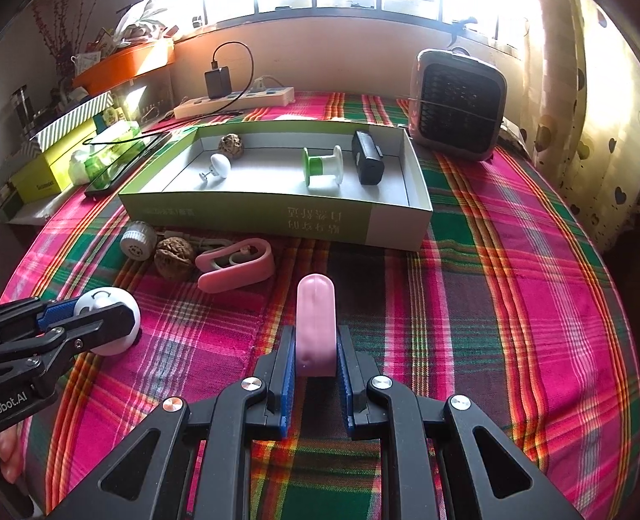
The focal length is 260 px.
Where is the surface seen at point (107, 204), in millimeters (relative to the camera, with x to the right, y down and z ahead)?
(-252, -69, 226)

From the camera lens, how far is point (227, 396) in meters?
0.069

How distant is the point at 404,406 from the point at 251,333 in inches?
3.56

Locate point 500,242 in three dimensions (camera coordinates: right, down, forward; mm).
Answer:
(149, -16, 176)

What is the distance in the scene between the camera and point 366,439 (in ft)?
0.214

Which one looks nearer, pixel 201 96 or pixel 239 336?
pixel 239 336

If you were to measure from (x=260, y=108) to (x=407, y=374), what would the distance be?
1.514 ft

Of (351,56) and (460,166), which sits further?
(351,56)

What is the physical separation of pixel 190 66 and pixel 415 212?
68.9 cm

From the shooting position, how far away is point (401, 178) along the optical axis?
0.228 m

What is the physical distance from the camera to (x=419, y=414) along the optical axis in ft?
0.200

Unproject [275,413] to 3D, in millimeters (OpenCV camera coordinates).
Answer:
(-13, 46, 68)

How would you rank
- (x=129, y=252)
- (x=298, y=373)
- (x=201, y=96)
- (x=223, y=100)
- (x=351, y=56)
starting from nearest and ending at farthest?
(x=298, y=373) → (x=129, y=252) → (x=223, y=100) → (x=351, y=56) → (x=201, y=96)

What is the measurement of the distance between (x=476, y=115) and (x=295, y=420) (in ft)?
1.066

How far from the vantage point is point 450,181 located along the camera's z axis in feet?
0.765

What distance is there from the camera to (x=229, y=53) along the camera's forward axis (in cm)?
44.9

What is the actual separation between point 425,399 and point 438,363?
5.5 cm

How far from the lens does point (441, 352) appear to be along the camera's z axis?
4.79 inches

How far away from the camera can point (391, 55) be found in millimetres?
416

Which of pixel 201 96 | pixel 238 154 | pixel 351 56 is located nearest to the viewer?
pixel 238 154

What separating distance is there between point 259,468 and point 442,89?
35.3 cm

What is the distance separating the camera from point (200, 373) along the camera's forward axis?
0.114 metres

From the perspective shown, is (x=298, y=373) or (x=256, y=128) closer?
(x=298, y=373)
